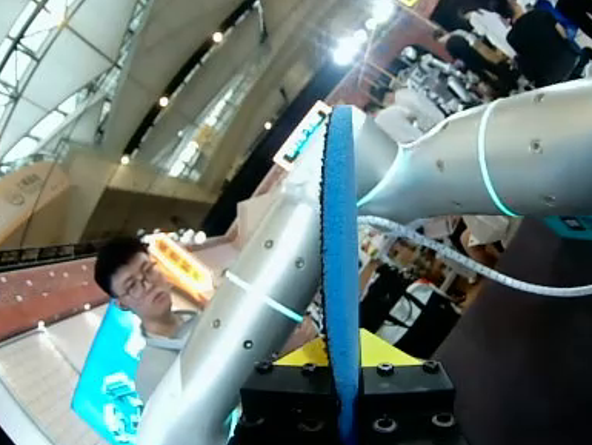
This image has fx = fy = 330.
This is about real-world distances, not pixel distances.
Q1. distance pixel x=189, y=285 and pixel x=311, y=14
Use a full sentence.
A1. Pixel x=311, y=14 lies at a distance from pixel x=189, y=285 of about 550cm.

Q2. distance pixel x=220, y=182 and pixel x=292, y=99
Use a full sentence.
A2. Pixel x=292, y=99 lies at a distance from pixel x=220, y=182 of about 256cm.

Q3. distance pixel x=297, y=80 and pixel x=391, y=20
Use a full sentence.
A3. Pixel x=391, y=20 lies at a distance from pixel x=297, y=80 of about 237cm.

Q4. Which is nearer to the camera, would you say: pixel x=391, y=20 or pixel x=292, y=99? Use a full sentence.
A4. Looking at pixel x=391, y=20 and pixel x=292, y=99, the camera sits closer to pixel x=391, y=20.

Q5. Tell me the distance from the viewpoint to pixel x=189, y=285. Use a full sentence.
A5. From the lens, pixel x=189, y=285 is about 489cm away.

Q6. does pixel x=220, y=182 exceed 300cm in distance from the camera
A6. yes

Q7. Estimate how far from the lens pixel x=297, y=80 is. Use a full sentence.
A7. Pixel x=297, y=80 is at a depth of 650cm.

